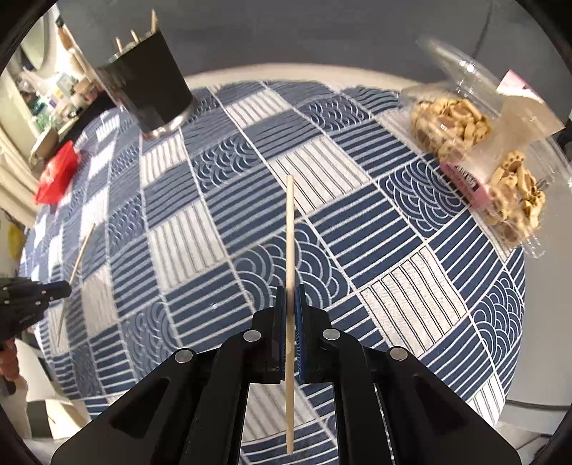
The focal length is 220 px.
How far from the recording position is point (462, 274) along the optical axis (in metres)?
0.14

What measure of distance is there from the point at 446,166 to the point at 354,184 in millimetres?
98

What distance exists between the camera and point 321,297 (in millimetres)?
156

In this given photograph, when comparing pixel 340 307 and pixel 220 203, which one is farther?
pixel 220 203

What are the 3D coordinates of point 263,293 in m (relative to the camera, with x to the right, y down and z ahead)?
(-0.017, 0.043, 0.164)

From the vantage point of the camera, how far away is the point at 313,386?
0.429ft

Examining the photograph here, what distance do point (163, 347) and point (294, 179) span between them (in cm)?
19.6

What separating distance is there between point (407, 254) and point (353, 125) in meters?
0.16

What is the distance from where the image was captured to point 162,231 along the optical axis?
0.20m

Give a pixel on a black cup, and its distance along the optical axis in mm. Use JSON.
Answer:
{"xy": [150, 89], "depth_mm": 208}

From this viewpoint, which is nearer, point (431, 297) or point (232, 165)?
point (431, 297)

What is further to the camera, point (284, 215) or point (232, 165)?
point (232, 165)

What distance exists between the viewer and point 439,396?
0.138 feet

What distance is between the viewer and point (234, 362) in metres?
0.06

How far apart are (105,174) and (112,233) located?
15.2 centimetres

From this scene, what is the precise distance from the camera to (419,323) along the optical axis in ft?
0.44

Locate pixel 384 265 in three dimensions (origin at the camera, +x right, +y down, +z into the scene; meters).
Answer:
(0.076, 0.022, 0.158)

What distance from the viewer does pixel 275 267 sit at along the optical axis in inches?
6.71
